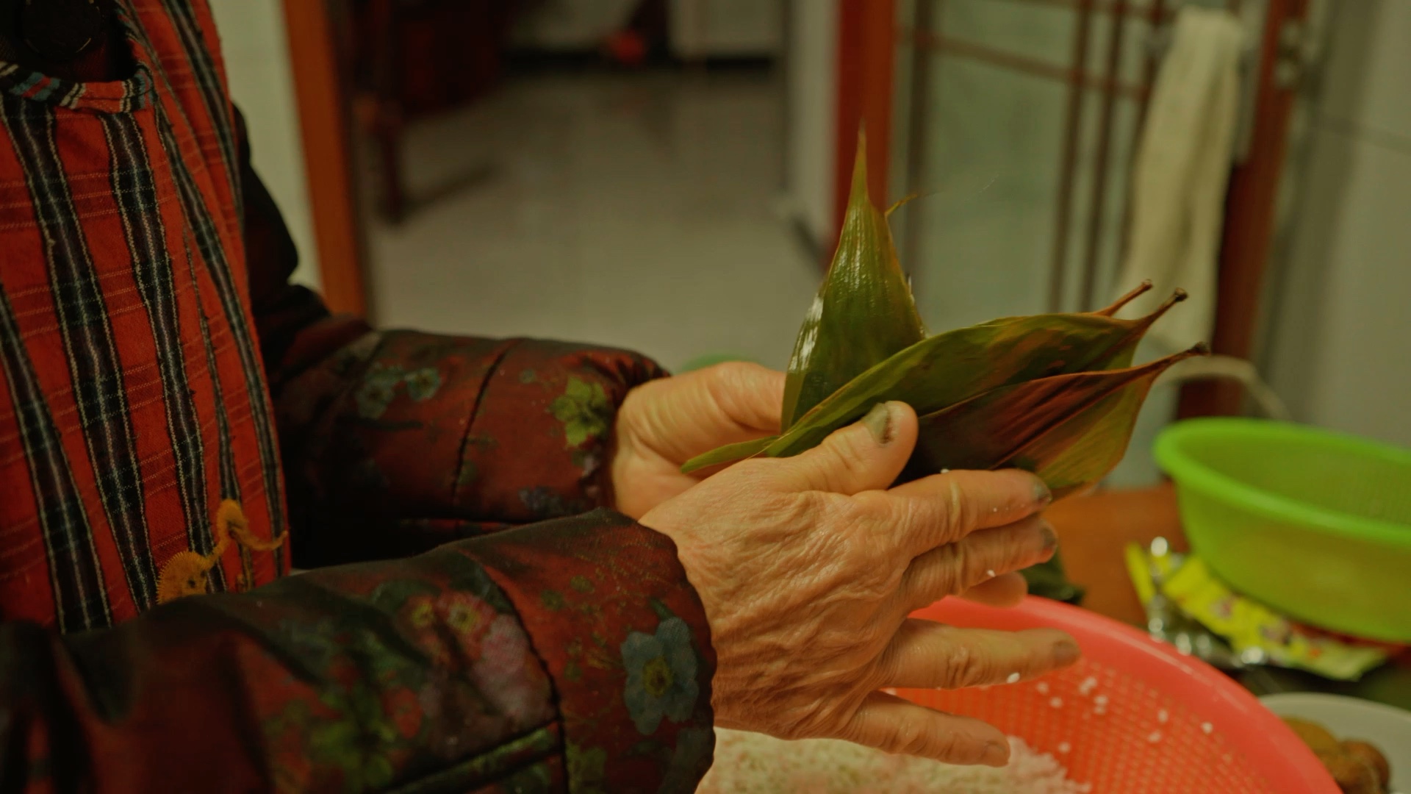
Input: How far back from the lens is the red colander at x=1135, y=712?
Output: 73.4 cm
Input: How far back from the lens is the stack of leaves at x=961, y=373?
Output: 61.6 cm
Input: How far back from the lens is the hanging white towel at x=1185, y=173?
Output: 139.8 cm
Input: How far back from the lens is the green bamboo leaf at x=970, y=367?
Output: 61.4 cm
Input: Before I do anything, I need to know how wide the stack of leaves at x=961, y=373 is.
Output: 15.0 cm
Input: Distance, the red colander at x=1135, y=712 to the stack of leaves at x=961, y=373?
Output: 23.8 cm
